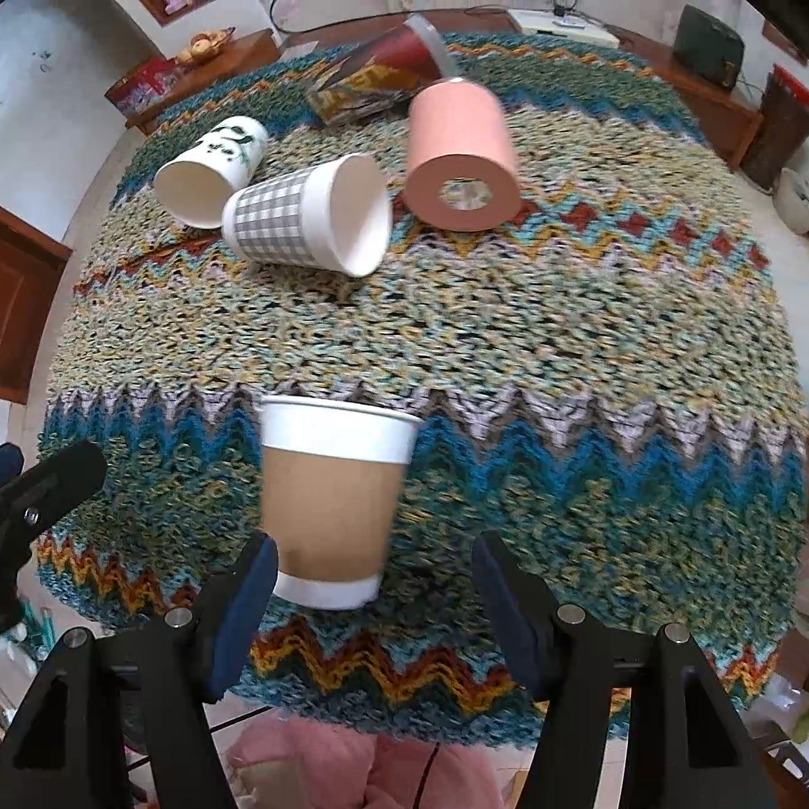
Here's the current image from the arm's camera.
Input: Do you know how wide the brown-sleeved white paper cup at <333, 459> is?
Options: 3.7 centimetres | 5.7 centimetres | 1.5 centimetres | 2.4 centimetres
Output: 5.7 centimetres
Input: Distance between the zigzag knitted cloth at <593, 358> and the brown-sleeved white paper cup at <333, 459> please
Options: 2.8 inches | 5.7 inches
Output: 5.7 inches
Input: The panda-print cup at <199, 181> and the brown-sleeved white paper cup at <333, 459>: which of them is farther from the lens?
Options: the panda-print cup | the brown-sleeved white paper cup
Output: the panda-print cup
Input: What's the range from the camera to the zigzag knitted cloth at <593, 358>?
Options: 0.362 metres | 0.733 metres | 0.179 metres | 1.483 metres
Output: 0.179 metres
